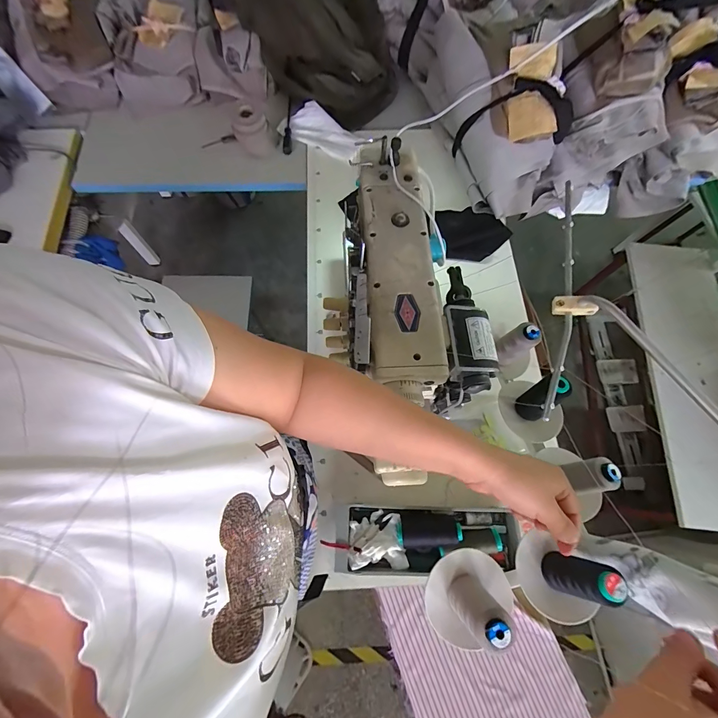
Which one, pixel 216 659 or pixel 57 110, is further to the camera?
pixel 57 110

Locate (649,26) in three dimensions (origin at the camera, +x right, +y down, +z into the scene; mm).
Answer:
(609, -699, 733)

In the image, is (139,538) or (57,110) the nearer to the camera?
(139,538)

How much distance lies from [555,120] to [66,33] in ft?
4.127

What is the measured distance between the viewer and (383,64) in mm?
1049

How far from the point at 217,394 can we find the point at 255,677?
21.5 centimetres

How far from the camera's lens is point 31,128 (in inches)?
36.35

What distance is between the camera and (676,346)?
120.7 centimetres

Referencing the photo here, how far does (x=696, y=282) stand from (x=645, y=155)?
0.532 metres

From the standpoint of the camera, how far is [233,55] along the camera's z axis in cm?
99.3

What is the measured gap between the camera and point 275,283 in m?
1.607

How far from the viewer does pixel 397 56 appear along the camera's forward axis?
1.079 meters

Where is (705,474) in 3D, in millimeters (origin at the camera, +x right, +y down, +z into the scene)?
(1022, 342, 1031)

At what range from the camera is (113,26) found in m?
0.943

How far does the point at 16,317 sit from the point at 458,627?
580 mm

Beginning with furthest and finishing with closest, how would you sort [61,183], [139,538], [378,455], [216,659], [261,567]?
[61,183]
[378,455]
[261,567]
[216,659]
[139,538]

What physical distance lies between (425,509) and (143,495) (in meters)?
0.573

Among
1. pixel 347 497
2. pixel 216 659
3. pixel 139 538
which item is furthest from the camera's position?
pixel 347 497

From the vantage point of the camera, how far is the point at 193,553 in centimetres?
22.3

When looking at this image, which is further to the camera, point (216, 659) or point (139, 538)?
point (216, 659)

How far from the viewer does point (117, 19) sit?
3.105 ft

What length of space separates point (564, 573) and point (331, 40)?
1246mm

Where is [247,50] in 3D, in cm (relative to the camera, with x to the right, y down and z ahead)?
(-32.1, -88.5, 98.1)
